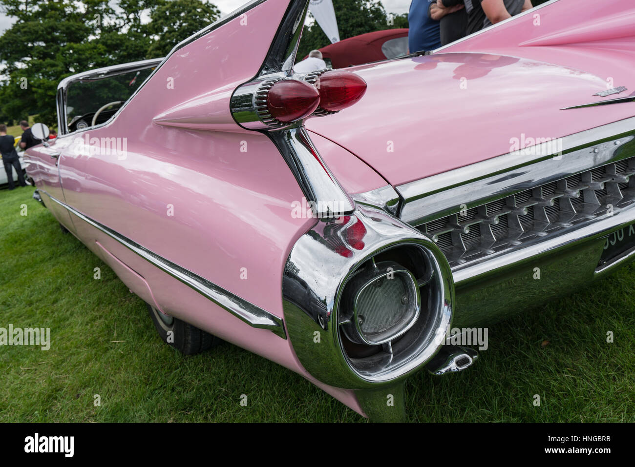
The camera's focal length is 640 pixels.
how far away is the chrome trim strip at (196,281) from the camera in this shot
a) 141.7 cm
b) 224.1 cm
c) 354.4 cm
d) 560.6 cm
a) 141.7 cm

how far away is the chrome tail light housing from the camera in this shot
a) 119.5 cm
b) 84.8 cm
a) 119.5 cm

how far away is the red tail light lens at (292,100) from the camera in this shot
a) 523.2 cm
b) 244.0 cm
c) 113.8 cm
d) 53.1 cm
c) 113.8 cm

